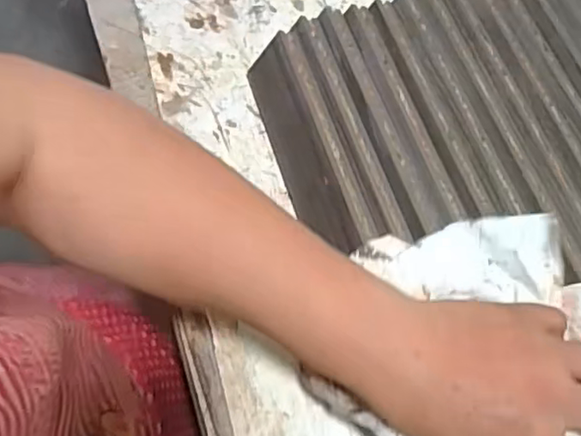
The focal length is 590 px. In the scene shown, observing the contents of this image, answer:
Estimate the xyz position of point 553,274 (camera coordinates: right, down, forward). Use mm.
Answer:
(151, 32, 330)

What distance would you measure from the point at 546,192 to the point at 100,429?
0.933 feet

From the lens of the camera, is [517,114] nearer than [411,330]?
No

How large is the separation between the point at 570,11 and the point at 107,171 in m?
0.349

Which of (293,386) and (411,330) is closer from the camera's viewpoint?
(411,330)

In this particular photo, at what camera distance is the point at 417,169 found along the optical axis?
386 mm

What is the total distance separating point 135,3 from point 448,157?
0.297m

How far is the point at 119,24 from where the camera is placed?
498mm

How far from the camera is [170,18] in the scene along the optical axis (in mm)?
489

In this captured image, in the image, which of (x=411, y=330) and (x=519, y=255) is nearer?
(x=411, y=330)

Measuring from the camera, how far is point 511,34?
1.336 ft

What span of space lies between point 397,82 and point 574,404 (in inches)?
9.08

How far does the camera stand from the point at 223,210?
0.281 meters

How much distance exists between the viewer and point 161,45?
18.93 inches

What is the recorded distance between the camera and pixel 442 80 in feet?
1.320

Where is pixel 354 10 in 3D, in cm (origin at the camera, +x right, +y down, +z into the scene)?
(4.8, -15.5, 42.5)

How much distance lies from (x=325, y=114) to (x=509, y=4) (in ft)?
0.543

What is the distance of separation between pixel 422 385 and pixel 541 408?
0.181ft

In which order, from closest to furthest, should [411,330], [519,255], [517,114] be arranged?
1. [411,330]
2. [519,255]
3. [517,114]

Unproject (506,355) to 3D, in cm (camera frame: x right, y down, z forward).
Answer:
(10.3, 6.5, 28.2)

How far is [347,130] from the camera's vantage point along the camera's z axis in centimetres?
39.9

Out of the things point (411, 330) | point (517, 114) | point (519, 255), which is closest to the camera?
point (411, 330)

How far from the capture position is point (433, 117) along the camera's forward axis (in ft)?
1.294
